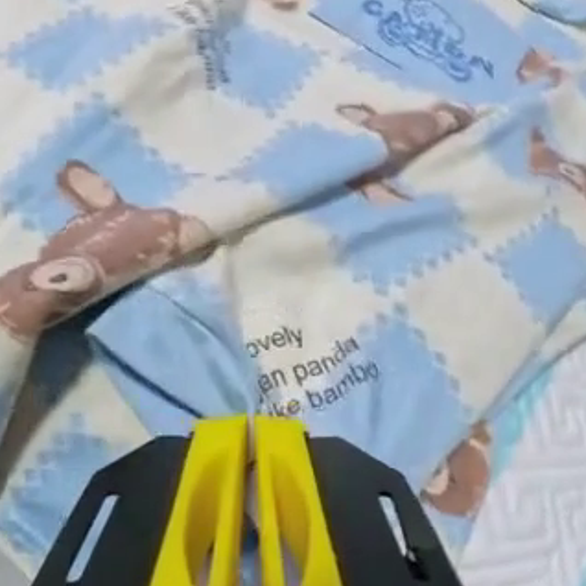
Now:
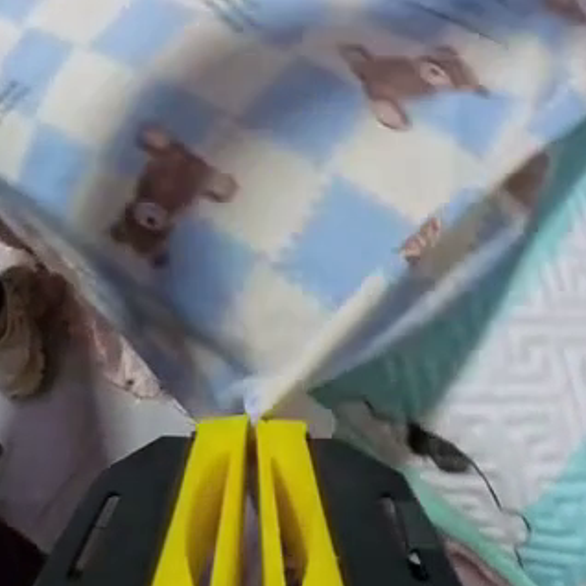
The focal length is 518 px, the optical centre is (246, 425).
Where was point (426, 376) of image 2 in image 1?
out of view
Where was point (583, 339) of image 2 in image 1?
[527, 580]
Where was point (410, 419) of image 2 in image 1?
out of view
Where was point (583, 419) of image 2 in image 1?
out of view
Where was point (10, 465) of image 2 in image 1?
out of view
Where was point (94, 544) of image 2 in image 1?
on the gripper
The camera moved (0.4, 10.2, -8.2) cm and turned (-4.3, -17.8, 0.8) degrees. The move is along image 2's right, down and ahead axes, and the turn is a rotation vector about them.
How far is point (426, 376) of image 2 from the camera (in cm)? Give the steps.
In image 1: out of view, so can't triangulate
Depth ≈ 27.0 cm
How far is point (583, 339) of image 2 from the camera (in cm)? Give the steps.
In image 1: (527, 580)
Lens distortion: too large to triangulate
Depth ≈ 25.0 cm
